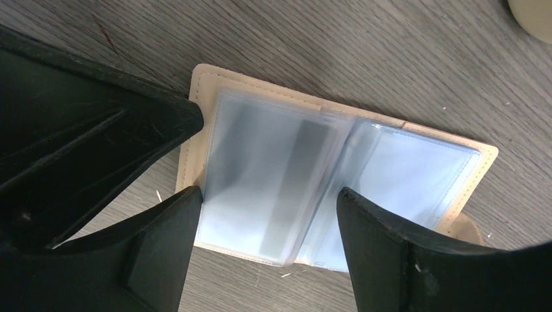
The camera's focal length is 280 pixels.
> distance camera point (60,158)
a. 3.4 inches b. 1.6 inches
a
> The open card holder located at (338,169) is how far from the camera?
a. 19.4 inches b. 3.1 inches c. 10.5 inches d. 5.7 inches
d
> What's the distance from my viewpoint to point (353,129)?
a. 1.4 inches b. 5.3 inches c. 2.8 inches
b
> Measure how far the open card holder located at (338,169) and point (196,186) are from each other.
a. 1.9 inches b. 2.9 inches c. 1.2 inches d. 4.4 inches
b
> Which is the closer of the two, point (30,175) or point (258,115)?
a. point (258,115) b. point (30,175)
b
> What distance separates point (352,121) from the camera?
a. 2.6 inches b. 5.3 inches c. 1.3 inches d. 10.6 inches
b
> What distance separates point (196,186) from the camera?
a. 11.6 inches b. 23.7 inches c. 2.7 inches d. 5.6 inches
d
